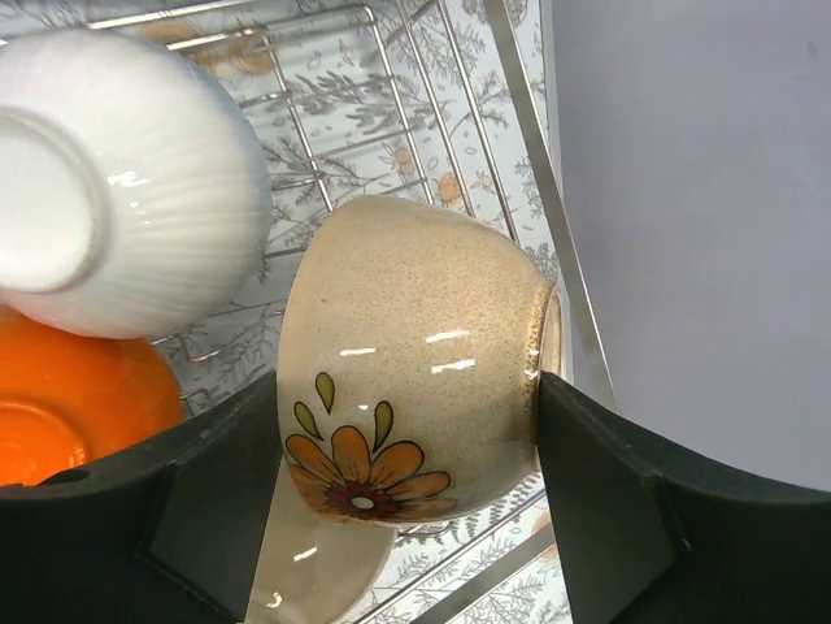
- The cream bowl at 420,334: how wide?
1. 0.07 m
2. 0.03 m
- 1. 0.07 m
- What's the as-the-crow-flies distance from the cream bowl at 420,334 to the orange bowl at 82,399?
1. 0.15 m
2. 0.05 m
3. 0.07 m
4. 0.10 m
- 1. 0.15 m
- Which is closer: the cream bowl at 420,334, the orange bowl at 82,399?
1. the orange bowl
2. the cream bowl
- 2. the cream bowl
